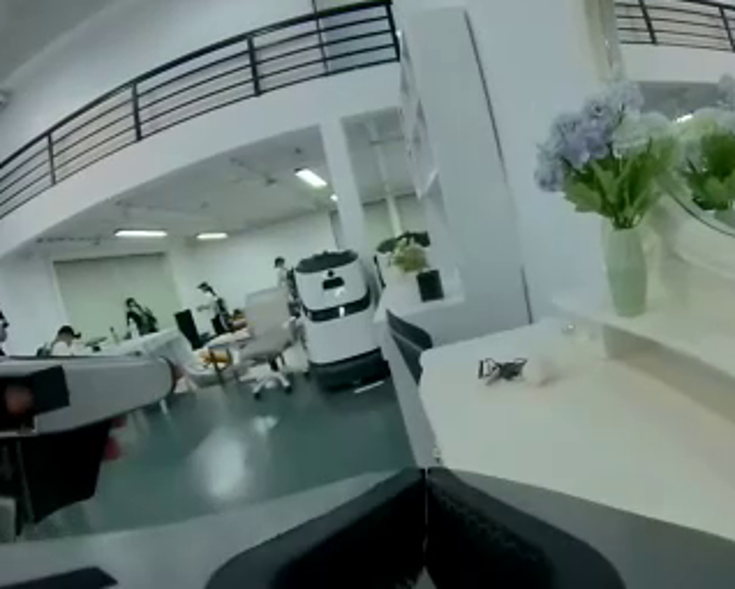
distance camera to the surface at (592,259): 29 in
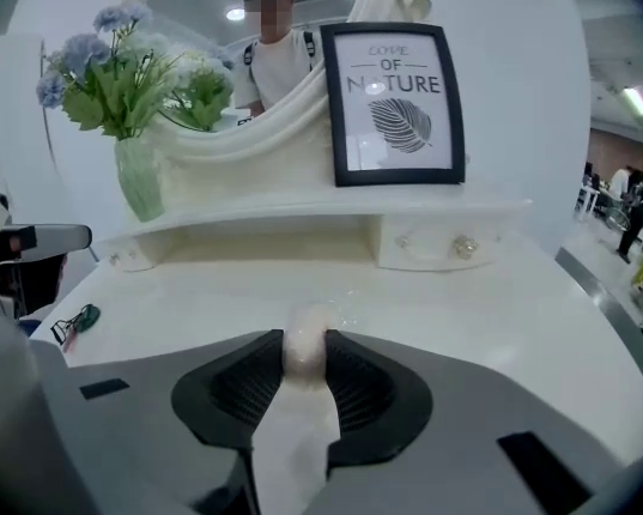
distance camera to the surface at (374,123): 6 in
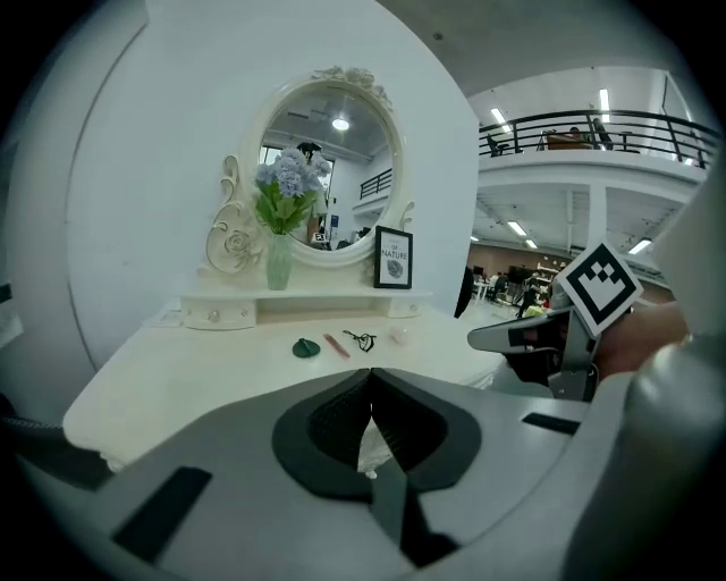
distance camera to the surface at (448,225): 31 in
